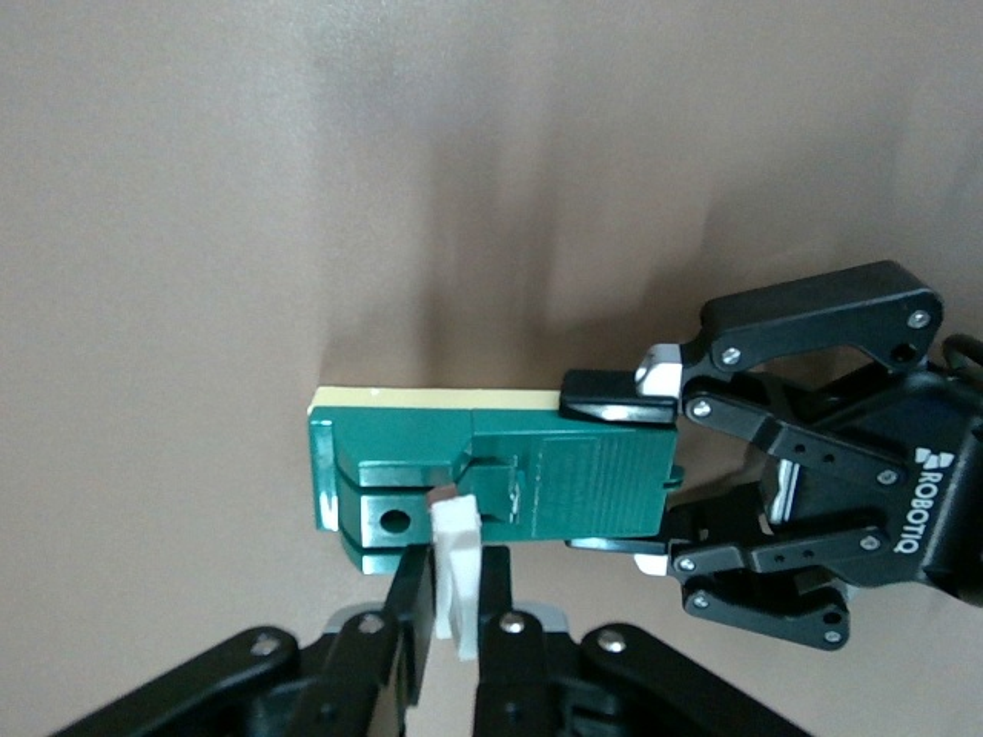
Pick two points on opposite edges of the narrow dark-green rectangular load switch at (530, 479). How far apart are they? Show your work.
True size ≈ 12.1 cm
Edges: (314, 479), (681, 479)
Size in the image = 681 - 314 = 367 px
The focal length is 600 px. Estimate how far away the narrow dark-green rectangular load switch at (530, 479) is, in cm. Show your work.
Distance = focal length · true size / size in the image = 600 · 12.1 / 367 = 19.8 cm
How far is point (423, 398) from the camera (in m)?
0.20
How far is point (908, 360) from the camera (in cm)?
16.3
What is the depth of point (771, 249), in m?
0.20
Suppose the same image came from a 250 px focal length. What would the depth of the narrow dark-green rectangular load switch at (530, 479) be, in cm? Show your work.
Distance = focal length · true size / size in the image = 250 · 12.1 / 367 = 8.2 cm
